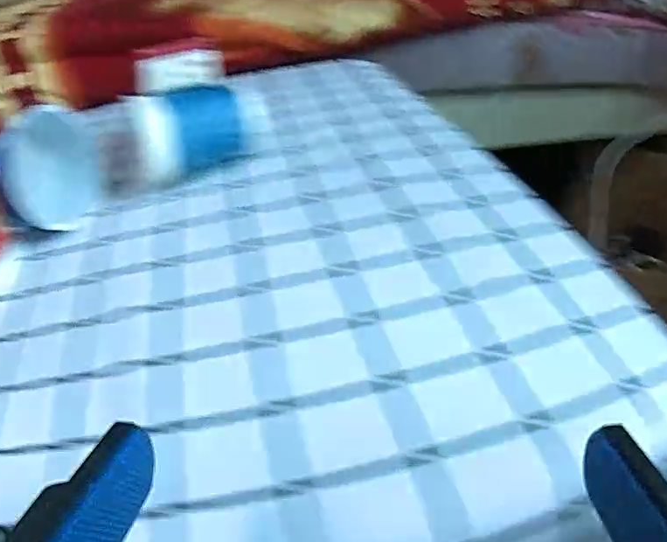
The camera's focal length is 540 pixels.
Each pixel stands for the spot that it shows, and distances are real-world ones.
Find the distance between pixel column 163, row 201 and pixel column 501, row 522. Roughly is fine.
29 cm
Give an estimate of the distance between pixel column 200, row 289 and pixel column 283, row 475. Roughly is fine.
12 cm
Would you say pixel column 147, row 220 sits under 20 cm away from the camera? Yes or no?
no
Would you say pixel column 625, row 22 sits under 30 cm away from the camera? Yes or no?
no
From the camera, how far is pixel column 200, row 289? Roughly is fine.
27 cm
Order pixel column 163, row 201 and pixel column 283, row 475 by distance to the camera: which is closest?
pixel column 283, row 475
